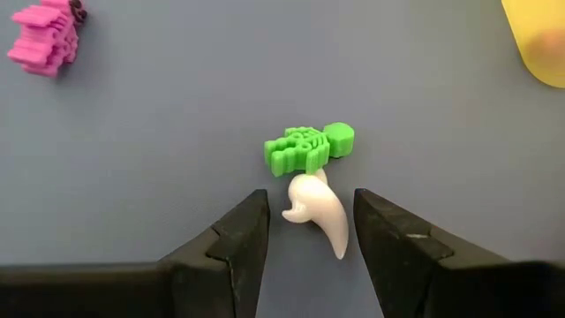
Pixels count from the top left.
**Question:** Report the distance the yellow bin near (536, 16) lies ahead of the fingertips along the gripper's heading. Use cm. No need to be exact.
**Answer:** 5

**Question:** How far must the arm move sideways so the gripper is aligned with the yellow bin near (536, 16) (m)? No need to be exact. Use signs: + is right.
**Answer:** 0.10

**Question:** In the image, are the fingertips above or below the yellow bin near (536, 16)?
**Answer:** below

